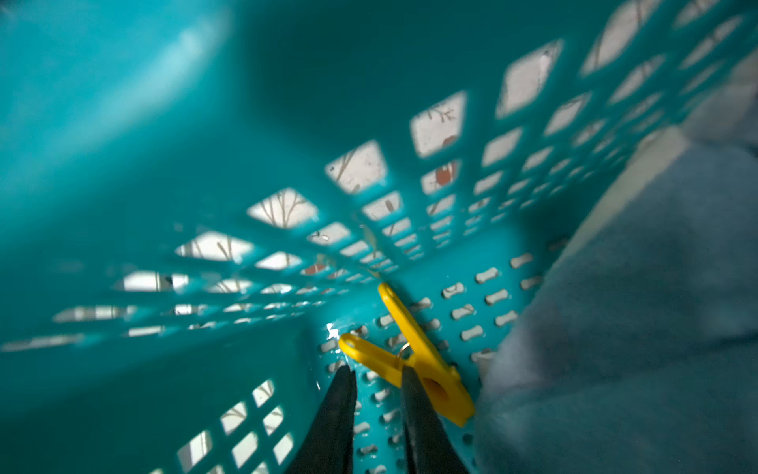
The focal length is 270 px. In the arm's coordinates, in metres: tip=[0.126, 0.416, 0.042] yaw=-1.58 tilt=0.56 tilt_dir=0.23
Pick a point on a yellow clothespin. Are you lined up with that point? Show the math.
Yellow clothespin: pixel (440, 379)
Going straight down, the gripper lands at: (383, 365)
Offset right in the image: about 0.023 m
Offset up in the image: about -0.003 m
Image right, in the arm's axes = (cos(yaw), sin(yaw)) = (cos(-1.58), sin(-1.58)) = (-0.009, -1.000)
Image up, in the arm's axes = (-sin(yaw), cos(yaw)) = (1.000, -0.009)
Move = offset right * image right + offset up * image up = 0.023 * (-0.009, -1.000) + (-0.003) * (1.000, -0.009) = (-0.003, -0.023) m
New position = tip + move = (0.126, 0.416) + (-0.003, -0.023) = (0.123, 0.393) m
Length of the move = sqrt((-0.003)^2 + (-0.023)^2) = 0.023 m
Lined up (within 0.02 m)? 0.023 >= 0.02, so no
